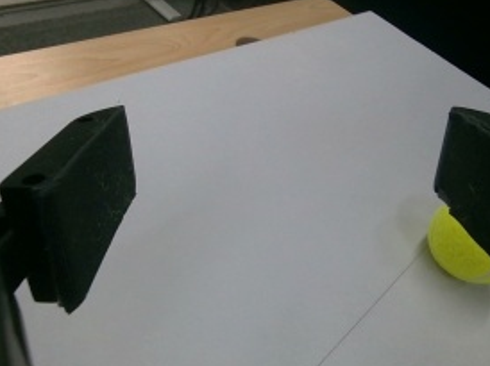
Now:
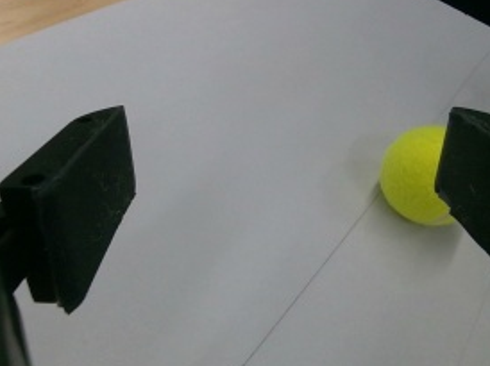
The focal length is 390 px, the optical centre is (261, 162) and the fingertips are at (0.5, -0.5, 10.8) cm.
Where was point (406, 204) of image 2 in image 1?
[452, 260]
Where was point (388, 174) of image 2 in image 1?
[437, 231]
